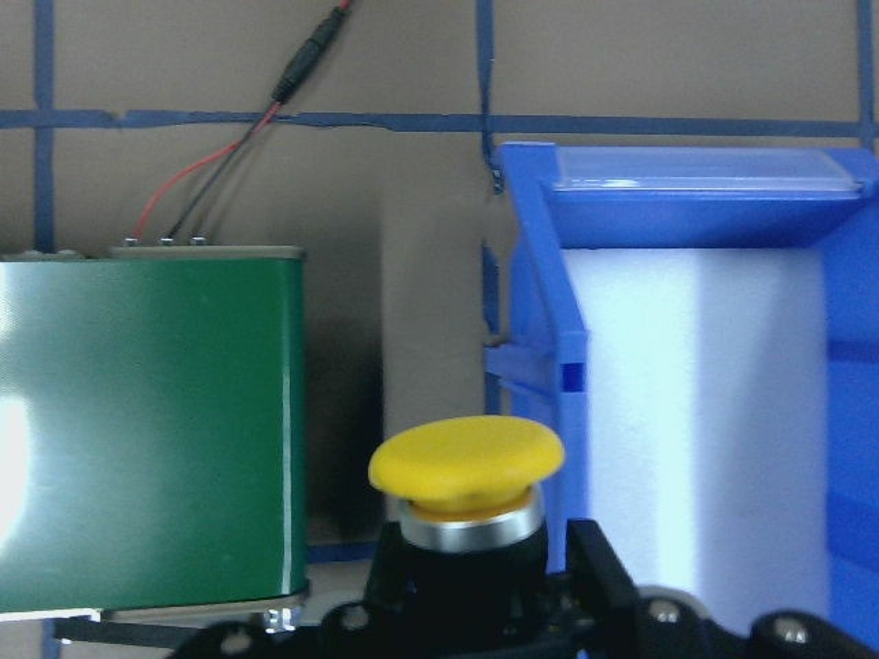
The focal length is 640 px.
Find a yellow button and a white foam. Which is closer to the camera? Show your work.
Yellow button: at (469, 466), depth ~ 13.9 cm
White foam: at (706, 385), depth ~ 34.9 cm
Comparison: 13.9 < 34.9
Closer: yellow button
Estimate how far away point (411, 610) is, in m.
0.134
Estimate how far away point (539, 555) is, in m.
0.139
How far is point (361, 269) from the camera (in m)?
0.355
